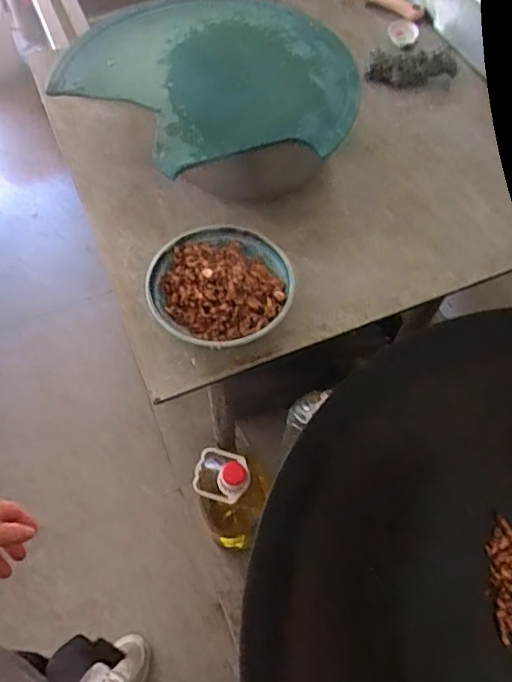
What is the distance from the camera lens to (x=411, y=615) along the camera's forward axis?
535 mm

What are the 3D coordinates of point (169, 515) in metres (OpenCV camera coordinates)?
(-0.196, 0.397, 1.244)

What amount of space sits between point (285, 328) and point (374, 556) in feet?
0.793

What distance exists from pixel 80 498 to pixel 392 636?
93.5 centimetres

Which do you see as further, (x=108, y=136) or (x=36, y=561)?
(x=36, y=561)

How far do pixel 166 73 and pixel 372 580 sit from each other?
1.874 ft

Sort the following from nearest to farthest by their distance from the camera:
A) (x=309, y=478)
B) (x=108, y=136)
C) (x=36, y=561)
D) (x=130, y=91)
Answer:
1. (x=309, y=478)
2. (x=130, y=91)
3. (x=108, y=136)
4. (x=36, y=561)

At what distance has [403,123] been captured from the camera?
745 mm

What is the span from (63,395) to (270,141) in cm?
107.7

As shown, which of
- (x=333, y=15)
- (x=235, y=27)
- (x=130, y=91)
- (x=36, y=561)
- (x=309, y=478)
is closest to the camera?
(x=309, y=478)

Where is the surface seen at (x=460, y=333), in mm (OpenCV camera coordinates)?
(207, -8, 557)

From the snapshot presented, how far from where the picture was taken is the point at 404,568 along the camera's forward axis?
54.9 centimetres

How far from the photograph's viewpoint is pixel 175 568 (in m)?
1.202

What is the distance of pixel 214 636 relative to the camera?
3.769ft

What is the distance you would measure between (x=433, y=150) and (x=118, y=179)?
40.9cm

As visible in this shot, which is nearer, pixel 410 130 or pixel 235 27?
pixel 235 27

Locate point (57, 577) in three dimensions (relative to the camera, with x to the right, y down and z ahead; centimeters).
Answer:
(-42.4, 50.5, 116.7)

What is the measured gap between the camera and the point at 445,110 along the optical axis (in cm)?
76.1

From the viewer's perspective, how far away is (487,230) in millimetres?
658

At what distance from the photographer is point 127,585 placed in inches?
46.63

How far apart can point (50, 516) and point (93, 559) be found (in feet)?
0.486

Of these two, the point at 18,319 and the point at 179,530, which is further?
the point at 18,319

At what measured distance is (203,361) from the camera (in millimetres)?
568
